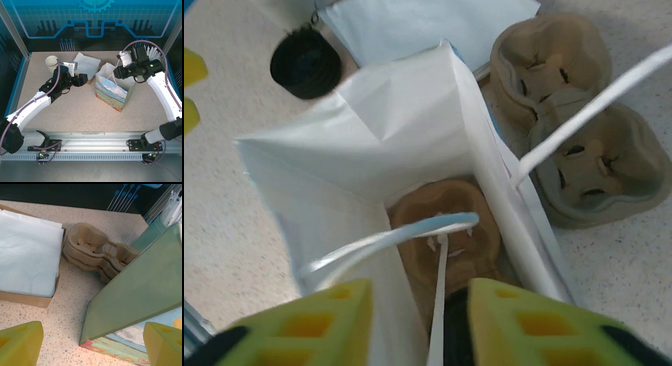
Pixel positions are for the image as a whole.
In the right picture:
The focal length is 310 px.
Input: For the TCP to reach the takeout coffee at (455, 334), what translation is needed in the TCP frame?
Output: Right 29 millimeters, then down 150 millimeters, then forward 99 millimeters.
Input: Based on the wrist camera, what up or down move of the end effector aligns it with the gift bag at (400, 133)?
Output: Up 10 millimeters.
Input: From the tips of the fingers, how far forward along the approach axis is the gift bag at (400, 133)?
Output: About 117 millimeters.
Input: i need the depth for the pulp cup carrier at (435, 199)
Output: About 355 millimeters.
Input: Does the direction the gripper faces take it within 50 millimeters of the pulp cup carrier at (435, 199)? (yes/no)
Output: No.
Input: Figure out whether the gift bag at (400, 133) lies left or right of the hand.
Output: Left.
